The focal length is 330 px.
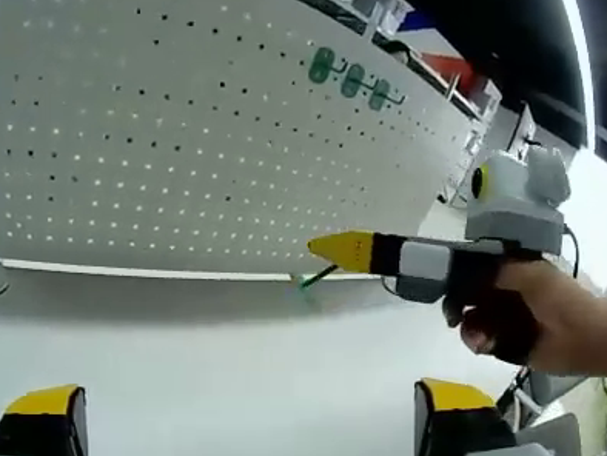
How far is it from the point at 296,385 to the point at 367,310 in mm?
242

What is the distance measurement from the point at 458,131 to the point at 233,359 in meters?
0.53

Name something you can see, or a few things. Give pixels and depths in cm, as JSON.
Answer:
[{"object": "pegboard", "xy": [201, 131], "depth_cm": 32.1}, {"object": "white desk", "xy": [216, 378], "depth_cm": 31.1}]

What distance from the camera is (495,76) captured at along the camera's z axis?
3.97 meters

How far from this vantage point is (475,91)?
165.62 inches

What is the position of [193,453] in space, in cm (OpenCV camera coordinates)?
(-8.9, 20.1, 22.6)

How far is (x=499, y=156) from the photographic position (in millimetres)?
193

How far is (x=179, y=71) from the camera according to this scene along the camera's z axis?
27.3cm

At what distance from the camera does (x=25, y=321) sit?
23.8 centimetres

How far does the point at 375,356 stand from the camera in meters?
0.46

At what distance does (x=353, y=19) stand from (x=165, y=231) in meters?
2.85

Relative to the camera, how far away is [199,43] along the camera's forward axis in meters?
0.27

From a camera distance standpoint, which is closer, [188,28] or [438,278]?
[438,278]

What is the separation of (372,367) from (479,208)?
30.9cm

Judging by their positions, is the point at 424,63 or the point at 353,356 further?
the point at 424,63

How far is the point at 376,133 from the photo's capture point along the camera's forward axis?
1.455ft

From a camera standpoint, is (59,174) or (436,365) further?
(436,365)

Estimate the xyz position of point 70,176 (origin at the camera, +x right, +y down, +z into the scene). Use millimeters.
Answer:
(-236, -56, 269)
